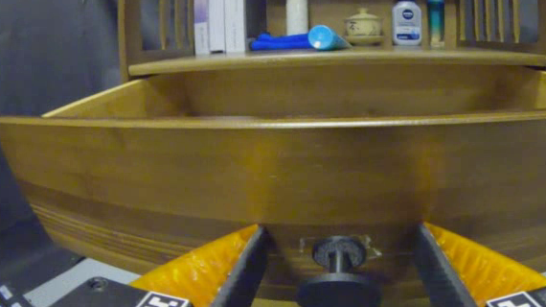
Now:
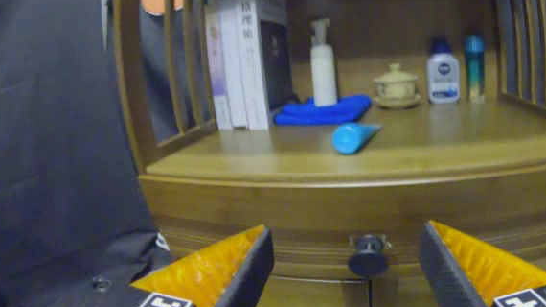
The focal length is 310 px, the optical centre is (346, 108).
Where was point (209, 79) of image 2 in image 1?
[193, 8]
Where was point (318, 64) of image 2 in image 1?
[293, 4]
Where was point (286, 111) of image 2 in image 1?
[262, 38]
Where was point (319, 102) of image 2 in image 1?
[292, 33]
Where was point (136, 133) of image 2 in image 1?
[127, 33]
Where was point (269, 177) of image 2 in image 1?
[250, 60]
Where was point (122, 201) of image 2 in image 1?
hidden
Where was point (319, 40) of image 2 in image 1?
out of view
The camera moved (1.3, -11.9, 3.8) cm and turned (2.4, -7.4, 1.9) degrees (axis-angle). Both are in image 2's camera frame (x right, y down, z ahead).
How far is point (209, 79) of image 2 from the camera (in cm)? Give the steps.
Same point in image 1: (193, 8)
Lens distortion: too large to triangulate
Depth: about 47.6 cm
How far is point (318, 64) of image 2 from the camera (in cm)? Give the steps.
Same point in image 1: (293, 4)
Lens distortion: too large to triangulate
Depth: about 56.5 cm
